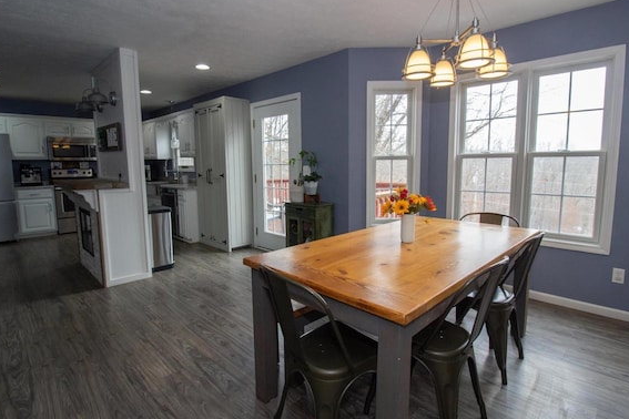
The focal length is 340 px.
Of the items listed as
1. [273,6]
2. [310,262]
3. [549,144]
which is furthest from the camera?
[549,144]

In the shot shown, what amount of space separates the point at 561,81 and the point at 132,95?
408 centimetres

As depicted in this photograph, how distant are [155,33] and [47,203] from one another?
4.64m

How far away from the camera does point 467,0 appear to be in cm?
265

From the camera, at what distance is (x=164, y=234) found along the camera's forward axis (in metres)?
4.11

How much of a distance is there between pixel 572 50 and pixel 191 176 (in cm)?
568

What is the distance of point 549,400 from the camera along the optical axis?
6.25 ft

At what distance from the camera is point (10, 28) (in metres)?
2.85

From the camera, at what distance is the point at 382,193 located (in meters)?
3.90

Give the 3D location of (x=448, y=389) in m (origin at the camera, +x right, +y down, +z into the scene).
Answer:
(0.59, 0.80, 1.56)

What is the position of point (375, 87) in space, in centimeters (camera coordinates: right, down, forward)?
(65, -132, 367)

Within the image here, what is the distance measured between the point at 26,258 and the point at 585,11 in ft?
22.4

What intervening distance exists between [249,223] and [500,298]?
12.2 ft

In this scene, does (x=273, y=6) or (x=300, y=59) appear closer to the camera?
(x=273, y=6)

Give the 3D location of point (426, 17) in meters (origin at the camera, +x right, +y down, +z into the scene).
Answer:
(0.94, -1.63, 2.90)

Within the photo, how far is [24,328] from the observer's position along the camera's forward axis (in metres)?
2.69

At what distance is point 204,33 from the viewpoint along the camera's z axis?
3.10 meters

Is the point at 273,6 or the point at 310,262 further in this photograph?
the point at 273,6

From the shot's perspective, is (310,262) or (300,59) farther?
(300,59)

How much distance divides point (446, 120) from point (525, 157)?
84 cm

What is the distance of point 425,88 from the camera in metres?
3.70

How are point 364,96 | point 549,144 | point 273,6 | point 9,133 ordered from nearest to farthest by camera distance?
point 273,6 < point 549,144 < point 364,96 < point 9,133

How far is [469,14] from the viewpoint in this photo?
9.55ft
